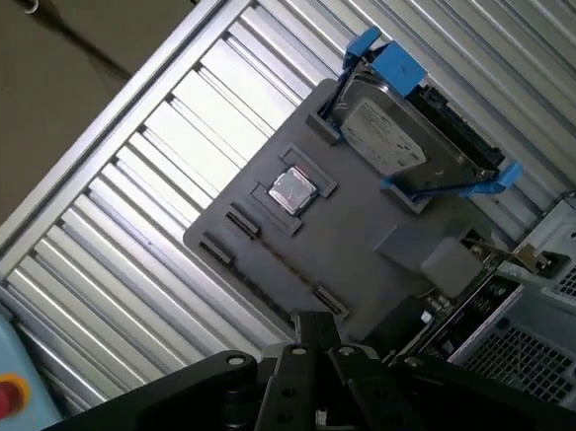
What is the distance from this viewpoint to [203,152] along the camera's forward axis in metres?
0.367

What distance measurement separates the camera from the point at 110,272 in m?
0.371

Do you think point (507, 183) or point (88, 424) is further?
point (507, 183)

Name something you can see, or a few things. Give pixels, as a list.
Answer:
- ram (468, 294)

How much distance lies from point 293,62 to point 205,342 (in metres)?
0.280

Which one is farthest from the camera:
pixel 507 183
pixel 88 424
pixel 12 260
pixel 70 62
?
pixel 70 62

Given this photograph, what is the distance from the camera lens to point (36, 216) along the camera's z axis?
369 mm

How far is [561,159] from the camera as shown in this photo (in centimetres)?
37.4

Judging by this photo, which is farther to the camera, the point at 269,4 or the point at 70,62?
the point at 70,62

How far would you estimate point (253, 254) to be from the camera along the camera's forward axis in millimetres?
363

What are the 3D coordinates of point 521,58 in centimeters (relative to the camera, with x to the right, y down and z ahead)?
(22.2, -14.9, 36.9)

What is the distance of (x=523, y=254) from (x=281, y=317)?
20.8cm

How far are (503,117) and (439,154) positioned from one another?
188mm

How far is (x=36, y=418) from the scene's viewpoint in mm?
341

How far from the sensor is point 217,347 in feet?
1.231

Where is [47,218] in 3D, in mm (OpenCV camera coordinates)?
(-227, 3, 365)

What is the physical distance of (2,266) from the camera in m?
0.367
